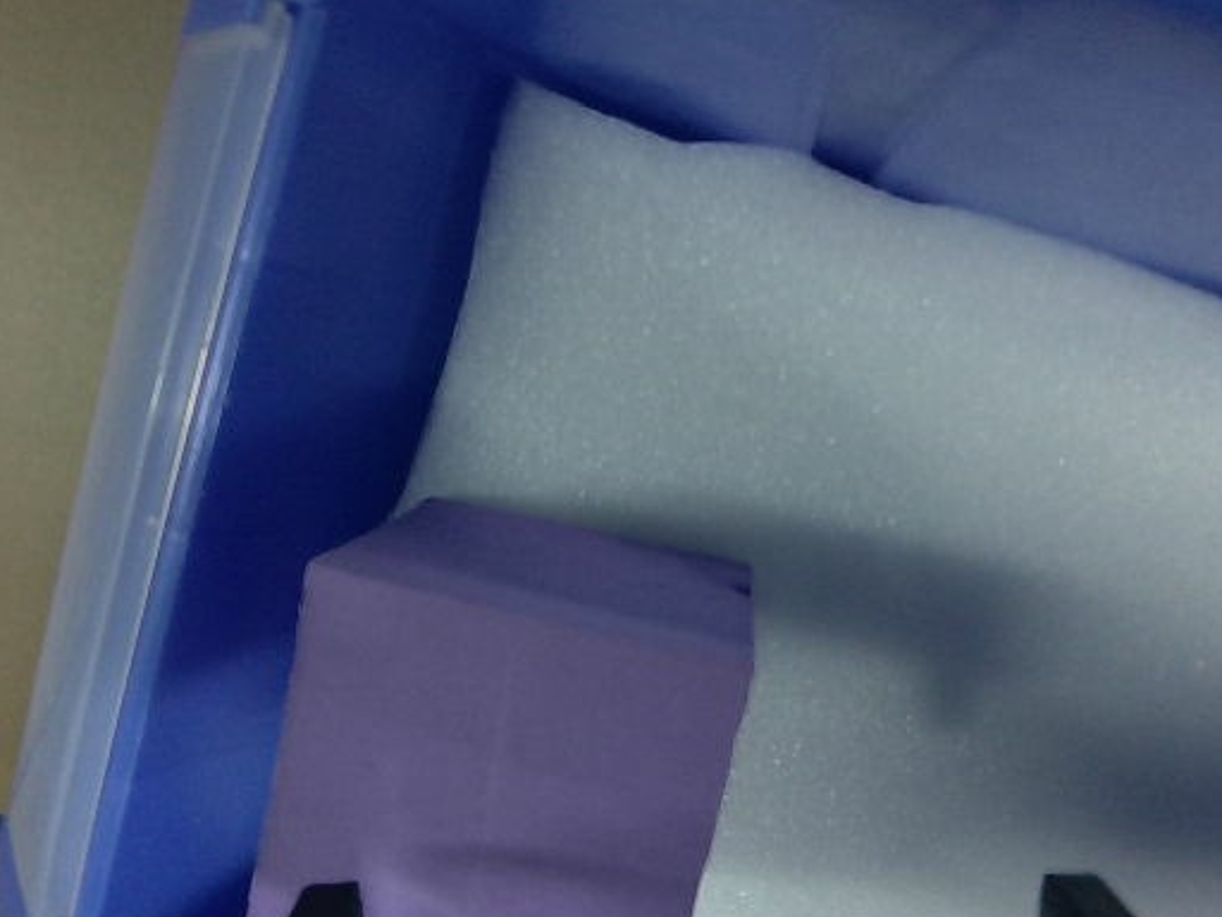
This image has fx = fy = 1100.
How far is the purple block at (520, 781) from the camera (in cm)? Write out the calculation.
True span ~ 5.8 cm
Edges: (286, 726), (711, 826)
Apparent span = sqrt((711 - 286)**2 + (826 - 726)**2) = 437 px
Distance = focal length * true span / apparent span = 1100 * 5.8 / 437 = 14.6 cm
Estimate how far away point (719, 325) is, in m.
0.191
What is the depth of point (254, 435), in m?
0.168
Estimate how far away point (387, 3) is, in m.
0.157
